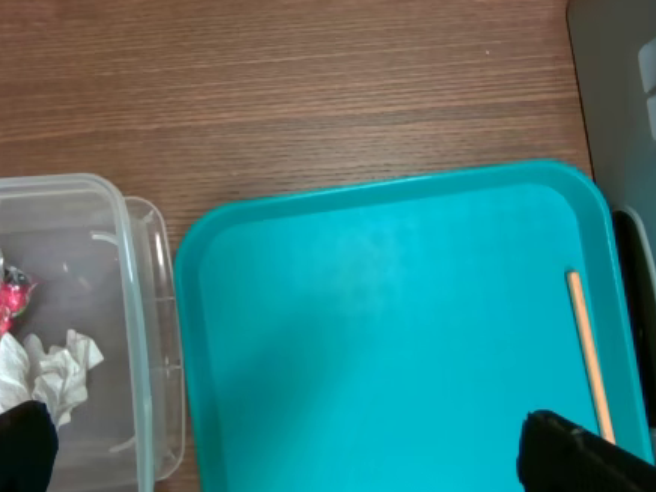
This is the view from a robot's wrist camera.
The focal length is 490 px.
From where this photo was taken, how far away is the spot at (363,166), in centimetres?
Depth: 35.4 cm.
Report the depth value at the spot at (408,106). Answer in centimetres.
It's 36.2 cm away.
depth of the spot at (295,223)
Answer in centimetres.
Its depth is about 34.2 cm.
